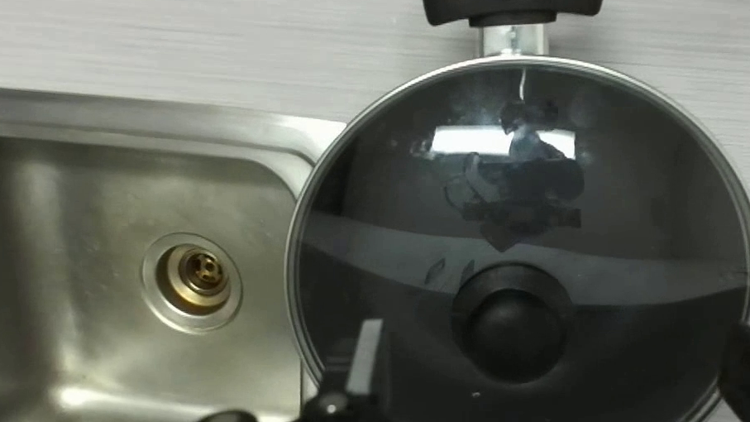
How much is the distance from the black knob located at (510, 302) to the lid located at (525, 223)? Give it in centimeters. 4.4
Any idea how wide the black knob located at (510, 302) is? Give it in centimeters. 5.5
